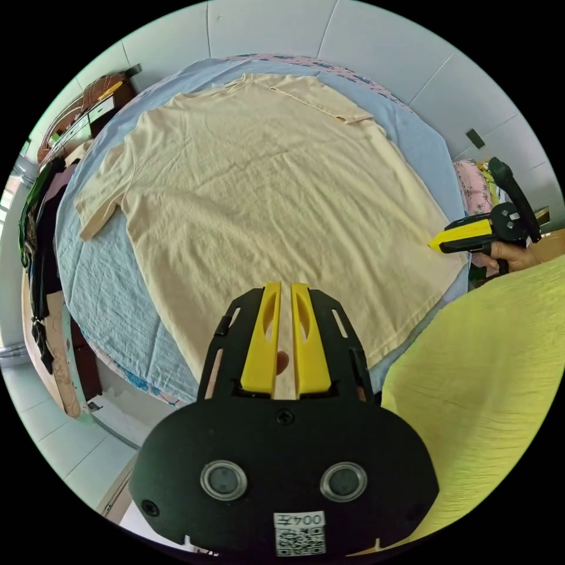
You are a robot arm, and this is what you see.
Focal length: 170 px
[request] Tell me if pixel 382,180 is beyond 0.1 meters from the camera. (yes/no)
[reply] Yes.
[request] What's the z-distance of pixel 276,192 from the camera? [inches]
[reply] 9.2 inches.
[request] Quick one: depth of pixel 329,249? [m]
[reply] 0.239 meters.
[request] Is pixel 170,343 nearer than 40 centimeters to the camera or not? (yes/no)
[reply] Yes.
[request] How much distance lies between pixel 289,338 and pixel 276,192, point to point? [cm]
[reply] 22.0 centimeters.
